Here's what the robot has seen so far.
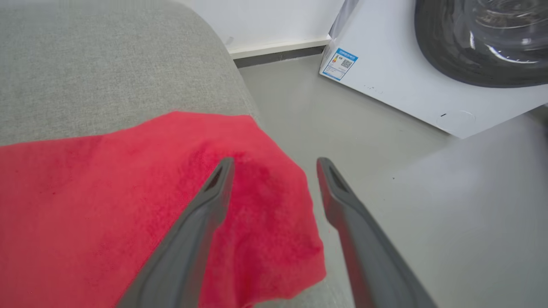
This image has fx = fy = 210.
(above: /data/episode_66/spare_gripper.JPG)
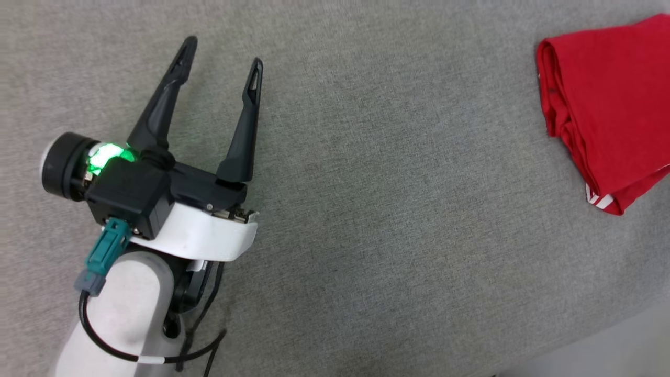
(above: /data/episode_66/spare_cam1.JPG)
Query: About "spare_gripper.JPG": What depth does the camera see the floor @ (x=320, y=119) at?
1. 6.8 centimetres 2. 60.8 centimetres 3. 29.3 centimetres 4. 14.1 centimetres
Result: 2
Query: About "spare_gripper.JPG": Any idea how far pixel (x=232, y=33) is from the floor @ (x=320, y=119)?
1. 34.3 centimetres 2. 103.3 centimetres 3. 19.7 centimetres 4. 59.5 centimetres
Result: 1
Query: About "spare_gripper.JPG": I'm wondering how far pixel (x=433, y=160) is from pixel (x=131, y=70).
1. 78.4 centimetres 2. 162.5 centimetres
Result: 1
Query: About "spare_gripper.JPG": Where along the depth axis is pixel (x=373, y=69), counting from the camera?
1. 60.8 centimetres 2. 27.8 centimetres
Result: 1
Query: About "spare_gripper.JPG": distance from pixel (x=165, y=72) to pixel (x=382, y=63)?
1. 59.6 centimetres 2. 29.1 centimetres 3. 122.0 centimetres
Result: 1
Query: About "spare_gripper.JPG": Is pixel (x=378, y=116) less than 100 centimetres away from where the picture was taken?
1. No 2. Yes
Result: 2
